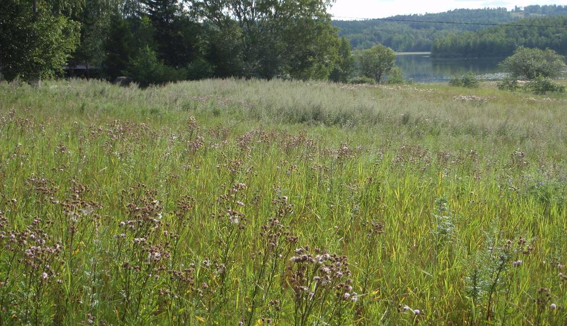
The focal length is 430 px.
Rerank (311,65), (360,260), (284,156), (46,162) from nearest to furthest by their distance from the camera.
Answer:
(360,260), (46,162), (284,156), (311,65)

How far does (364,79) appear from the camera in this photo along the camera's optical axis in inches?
2411

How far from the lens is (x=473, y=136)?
10.3 meters

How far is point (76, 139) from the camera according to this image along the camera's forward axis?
5598mm

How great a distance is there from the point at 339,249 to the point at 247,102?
10.8m

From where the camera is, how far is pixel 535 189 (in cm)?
438

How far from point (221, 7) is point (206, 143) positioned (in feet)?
110

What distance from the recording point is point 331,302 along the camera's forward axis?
209cm

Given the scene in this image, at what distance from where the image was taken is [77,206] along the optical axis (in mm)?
2396

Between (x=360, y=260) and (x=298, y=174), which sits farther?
(x=298, y=174)

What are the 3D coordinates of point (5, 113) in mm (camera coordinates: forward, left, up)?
(7219, 4721, 836)

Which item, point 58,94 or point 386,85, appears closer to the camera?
point 58,94

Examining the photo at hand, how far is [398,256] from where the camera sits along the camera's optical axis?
275cm

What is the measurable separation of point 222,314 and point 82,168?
110 inches

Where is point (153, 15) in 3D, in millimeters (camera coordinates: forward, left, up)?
(35094, 10710, 12149)

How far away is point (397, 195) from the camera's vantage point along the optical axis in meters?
3.92

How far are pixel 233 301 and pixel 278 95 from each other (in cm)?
1309

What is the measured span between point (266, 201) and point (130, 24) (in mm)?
33472

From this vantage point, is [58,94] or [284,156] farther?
[58,94]

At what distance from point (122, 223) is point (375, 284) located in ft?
4.97

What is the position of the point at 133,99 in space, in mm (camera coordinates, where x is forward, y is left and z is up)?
(12344, 4345, 1847)

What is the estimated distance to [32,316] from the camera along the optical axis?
194 cm

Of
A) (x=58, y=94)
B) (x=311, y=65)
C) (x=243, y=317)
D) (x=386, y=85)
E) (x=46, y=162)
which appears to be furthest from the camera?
(x=311, y=65)
